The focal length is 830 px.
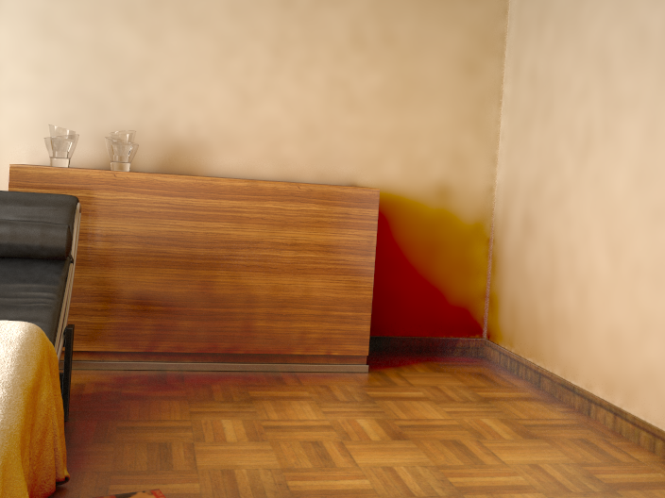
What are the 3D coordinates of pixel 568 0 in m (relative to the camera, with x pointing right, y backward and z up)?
(1.12, -3.86, 1.18)

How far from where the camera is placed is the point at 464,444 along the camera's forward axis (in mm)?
3072

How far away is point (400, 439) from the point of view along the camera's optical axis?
3081 millimetres

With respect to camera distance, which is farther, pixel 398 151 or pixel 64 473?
pixel 398 151

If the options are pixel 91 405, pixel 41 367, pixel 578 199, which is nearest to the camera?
pixel 41 367

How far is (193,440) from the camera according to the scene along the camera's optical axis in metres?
2.93

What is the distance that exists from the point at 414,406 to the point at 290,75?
1831 millimetres

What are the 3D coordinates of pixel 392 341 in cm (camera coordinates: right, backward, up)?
(33, -456, -50)

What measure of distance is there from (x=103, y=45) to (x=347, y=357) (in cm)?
195

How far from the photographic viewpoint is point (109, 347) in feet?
12.5

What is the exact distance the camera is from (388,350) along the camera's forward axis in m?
4.56

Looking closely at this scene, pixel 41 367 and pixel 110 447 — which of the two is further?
pixel 110 447

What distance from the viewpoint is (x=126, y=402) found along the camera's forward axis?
335cm

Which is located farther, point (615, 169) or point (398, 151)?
point (398, 151)

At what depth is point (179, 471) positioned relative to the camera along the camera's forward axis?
2.64 metres

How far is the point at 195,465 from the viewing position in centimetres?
270

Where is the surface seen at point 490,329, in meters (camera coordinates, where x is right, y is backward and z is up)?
(0.87, -4.61, -0.44)

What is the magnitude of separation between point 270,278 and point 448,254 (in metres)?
1.13

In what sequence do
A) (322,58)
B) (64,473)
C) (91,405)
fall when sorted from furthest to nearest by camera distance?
1. (322,58)
2. (91,405)
3. (64,473)

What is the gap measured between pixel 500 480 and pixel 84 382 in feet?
5.98

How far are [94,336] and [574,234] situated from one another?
220cm

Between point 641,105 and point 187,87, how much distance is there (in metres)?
2.20

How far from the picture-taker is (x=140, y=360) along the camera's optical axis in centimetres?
388
